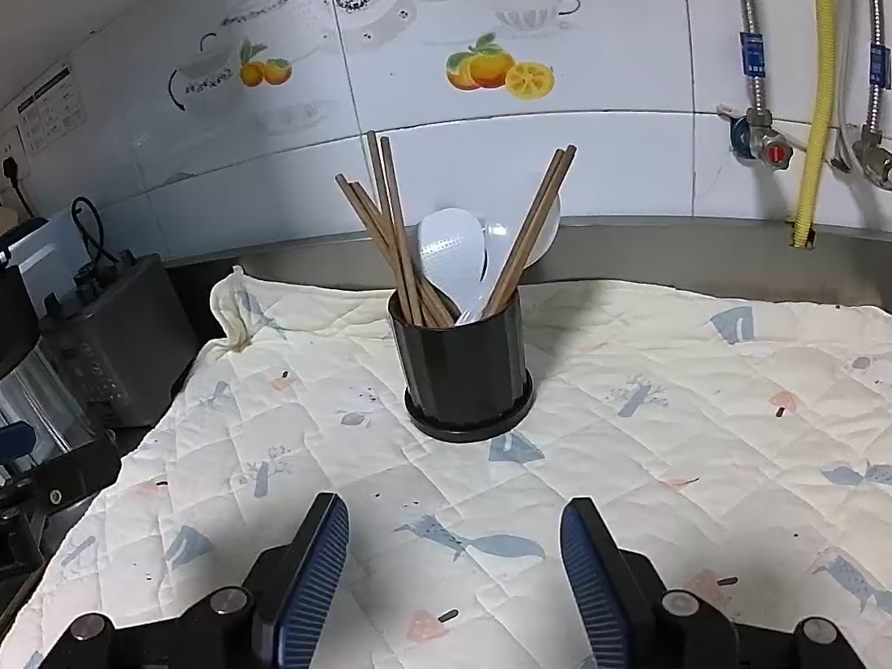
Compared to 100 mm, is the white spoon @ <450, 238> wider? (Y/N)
N

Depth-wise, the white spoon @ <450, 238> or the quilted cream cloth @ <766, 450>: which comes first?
That would be the quilted cream cloth.

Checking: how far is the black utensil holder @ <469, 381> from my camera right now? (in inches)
It's about 14.8 in away.

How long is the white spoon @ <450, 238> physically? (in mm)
I'd put the white spoon @ <450, 238> at 89 mm.

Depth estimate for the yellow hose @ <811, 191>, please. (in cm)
About 37.5 cm.

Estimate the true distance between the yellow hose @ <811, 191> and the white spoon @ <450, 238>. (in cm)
Somewhere around 36.7 cm.

